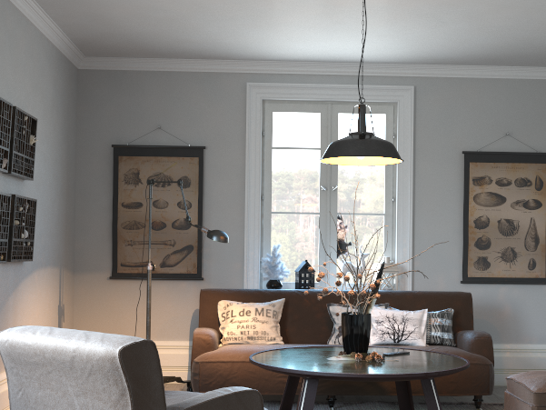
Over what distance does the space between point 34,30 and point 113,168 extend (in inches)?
60.9

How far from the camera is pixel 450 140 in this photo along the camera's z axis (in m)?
6.95

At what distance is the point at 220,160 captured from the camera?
6.92 m

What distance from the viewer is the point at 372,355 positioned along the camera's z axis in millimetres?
4617

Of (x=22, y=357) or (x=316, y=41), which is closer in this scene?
(x=22, y=357)

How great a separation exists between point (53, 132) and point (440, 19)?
9.70 feet

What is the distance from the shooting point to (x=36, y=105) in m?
5.72

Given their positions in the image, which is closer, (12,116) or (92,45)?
(12,116)

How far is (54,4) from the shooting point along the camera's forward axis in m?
5.45

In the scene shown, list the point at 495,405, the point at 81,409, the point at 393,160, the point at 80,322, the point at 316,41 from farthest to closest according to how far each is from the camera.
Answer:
the point at 80,322
the point at 316,41
the point at 495,405
the point at 393,160
the point at 81,409

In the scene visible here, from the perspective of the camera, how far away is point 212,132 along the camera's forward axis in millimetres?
6933

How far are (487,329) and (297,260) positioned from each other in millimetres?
1742

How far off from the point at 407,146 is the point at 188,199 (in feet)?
6.32

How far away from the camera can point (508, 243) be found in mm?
6865

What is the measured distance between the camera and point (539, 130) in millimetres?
6966

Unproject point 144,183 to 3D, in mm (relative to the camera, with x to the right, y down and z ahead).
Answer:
(-1080, -181, 6854)

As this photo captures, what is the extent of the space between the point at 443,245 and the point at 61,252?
3182 millimetres

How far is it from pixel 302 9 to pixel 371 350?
7.56 ft

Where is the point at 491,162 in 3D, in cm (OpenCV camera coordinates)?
(187, -37, 690)

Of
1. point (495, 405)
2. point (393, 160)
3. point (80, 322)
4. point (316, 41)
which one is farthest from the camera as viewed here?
point (80, 322)

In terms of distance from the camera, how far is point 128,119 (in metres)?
6.93

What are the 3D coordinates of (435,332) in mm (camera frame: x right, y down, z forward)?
(1228, 960, 6012)

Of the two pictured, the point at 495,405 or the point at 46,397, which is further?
the point at 495,405
